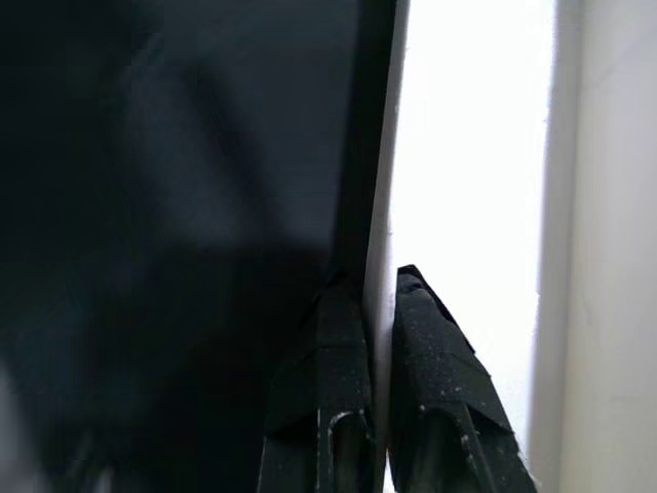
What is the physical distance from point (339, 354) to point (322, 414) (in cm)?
1.0

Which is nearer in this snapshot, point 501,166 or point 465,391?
point 465,391

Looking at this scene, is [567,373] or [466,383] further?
[567,373]

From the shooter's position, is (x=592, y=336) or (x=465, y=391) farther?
(x=592, y=336)

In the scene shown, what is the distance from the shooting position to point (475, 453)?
5.6 centimetres

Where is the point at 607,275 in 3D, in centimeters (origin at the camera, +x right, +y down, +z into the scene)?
(9.8, 1.2, 14.4)

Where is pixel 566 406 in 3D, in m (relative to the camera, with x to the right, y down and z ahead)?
(0.083, 0.057, 0.144)

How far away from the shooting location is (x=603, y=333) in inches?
5.55

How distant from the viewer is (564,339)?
146mm

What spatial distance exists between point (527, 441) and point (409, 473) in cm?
9.7

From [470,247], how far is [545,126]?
2.30 inches

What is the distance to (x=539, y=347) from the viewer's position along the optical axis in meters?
0.144

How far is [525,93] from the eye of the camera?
15.9 cm

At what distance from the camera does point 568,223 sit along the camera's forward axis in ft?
0.504

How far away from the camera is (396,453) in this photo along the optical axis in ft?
0.221

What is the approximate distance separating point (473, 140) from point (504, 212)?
28 mm

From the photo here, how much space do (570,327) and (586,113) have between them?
0.269 feet

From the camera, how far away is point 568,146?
159 millimetres

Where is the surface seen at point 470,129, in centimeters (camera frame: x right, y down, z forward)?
(5.2, -4.1, 15.2)

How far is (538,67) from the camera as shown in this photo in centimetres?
16.1

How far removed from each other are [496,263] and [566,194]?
0.135 feet
